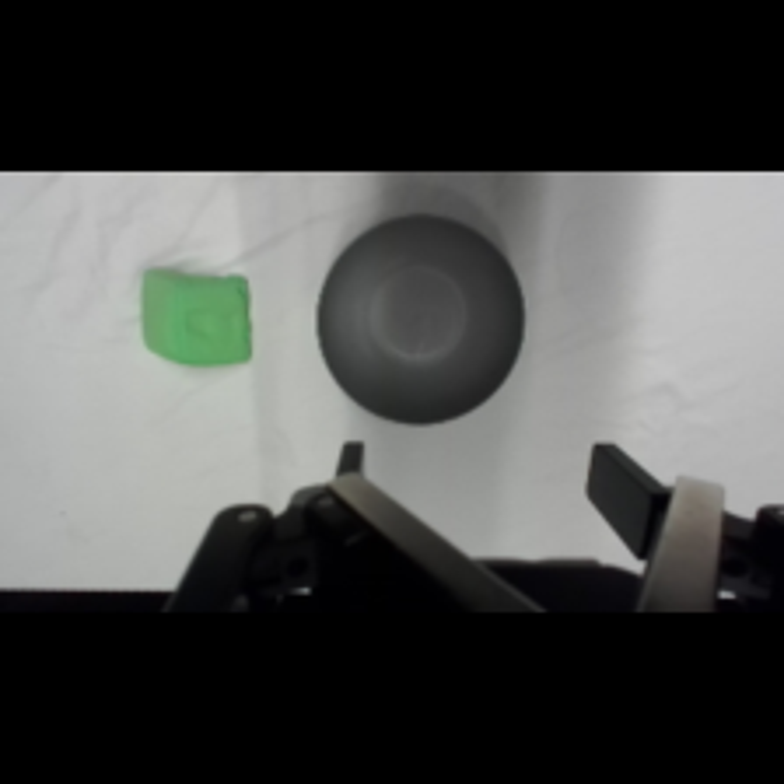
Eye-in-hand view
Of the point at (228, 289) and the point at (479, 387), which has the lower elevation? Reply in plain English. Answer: It's the point at (228, 289).
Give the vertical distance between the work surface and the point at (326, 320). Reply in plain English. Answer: It's 4.3cm up.
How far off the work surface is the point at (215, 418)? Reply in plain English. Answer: Its height is 0.0cm.
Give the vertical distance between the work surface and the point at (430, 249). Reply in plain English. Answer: Its height is 1.7cm.
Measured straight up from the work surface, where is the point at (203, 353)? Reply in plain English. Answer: Its height is 3.6cm.
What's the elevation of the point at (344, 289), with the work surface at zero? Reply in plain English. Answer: It's 3.0cm up.
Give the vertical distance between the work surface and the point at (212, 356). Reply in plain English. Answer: It's 3.0cm up.
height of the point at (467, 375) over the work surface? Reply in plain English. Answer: It's 2.6cm up.
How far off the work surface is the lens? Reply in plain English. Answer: The camera is at 42.4cm.
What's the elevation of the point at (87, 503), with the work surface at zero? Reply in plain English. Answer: Its height is 0.0cm.
